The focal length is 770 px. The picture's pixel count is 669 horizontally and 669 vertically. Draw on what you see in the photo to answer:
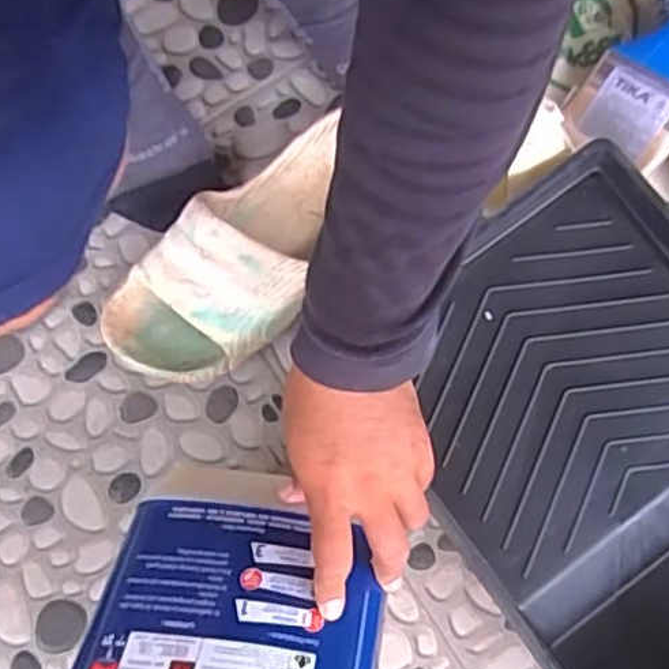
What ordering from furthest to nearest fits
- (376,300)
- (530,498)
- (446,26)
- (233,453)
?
(233,453), (530,498), (376,300), (446,26)

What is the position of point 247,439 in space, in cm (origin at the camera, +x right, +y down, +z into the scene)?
(-6.9, 8.5, 63.8)

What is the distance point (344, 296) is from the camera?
411 millimetres

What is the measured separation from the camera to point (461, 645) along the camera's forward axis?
0.57 metres

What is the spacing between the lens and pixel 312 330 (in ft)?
1.43

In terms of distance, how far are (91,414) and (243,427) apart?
0.13 m

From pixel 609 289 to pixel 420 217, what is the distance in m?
0.27

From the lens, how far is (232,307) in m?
0.60

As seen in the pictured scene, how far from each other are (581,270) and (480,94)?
0.956 feet

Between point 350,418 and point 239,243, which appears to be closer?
point 350,418

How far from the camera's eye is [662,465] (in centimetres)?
55.1

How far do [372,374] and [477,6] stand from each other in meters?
0.21

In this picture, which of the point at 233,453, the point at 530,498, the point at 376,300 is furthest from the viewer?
the point at 233,453

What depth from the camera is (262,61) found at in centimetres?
73.0

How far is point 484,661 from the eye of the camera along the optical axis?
566 millimetres

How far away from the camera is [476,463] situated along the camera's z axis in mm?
569

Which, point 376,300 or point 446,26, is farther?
point 376,300

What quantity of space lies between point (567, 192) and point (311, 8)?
0.26m

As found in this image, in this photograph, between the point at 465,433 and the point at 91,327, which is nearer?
the point at 465,433

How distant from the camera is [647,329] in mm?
576

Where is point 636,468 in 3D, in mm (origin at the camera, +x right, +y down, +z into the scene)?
(226, 100, 554)

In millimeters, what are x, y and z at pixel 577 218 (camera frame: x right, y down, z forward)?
(191, -92, 594)

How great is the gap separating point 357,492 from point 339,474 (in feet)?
0.05
